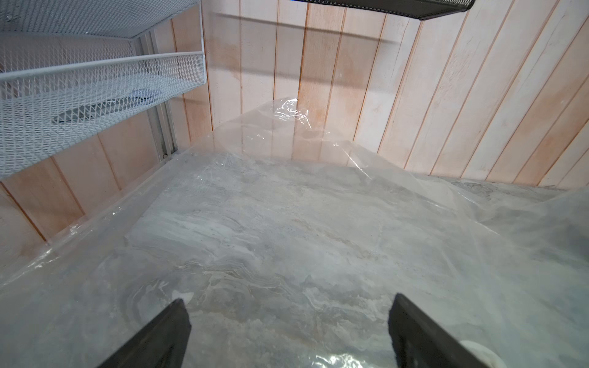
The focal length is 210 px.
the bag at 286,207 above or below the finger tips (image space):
above
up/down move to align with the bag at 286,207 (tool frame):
down 0.08 m
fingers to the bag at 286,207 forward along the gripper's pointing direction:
0.21 m
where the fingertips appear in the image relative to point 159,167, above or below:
below
